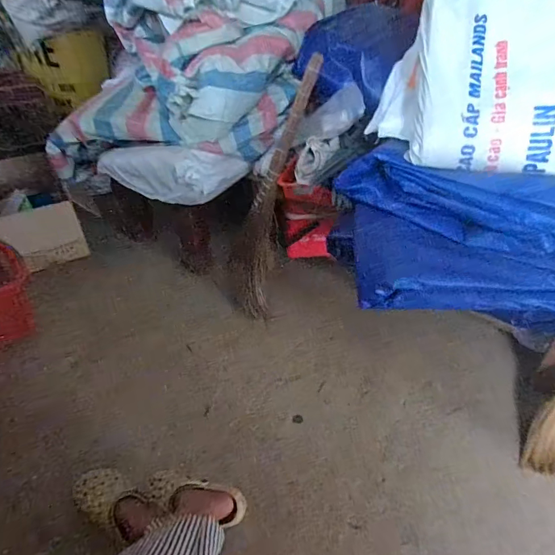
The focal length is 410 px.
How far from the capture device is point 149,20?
130.4 cm

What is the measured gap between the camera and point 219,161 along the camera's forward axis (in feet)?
4.306

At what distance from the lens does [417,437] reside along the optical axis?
1140 millimetres

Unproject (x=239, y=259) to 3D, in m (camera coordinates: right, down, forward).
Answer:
(-0.140, -0.071, 1.553)

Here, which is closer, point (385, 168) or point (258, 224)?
point (385, 168)

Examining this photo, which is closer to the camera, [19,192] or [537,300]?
[537,300]

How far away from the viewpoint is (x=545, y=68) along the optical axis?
2.674ft

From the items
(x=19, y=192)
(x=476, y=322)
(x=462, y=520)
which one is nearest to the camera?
(x=462, y=520)

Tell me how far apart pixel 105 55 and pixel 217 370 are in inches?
69.22

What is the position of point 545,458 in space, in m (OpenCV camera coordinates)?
(0.749, 0.504, 1.101)

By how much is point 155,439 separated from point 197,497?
271 millimetres

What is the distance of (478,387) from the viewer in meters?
1.263

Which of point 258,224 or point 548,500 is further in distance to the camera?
point 258,224

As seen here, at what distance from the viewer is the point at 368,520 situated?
100.1 cm

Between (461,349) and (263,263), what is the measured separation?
0.751 meters

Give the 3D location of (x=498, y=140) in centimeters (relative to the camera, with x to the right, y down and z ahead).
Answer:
(47.5, -29.4, 83.3)

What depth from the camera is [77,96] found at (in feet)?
7.011

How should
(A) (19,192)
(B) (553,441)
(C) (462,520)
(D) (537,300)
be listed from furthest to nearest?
(A) (19,192), (B) (553,441), (C) (462,520), (D) (537,300)

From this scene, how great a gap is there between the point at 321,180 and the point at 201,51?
50.6 centimetres

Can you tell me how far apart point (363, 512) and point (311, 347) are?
20.68 inches

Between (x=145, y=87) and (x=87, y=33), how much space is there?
107.9 cm

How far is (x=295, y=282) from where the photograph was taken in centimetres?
152.9

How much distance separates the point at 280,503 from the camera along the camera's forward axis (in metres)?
1.037
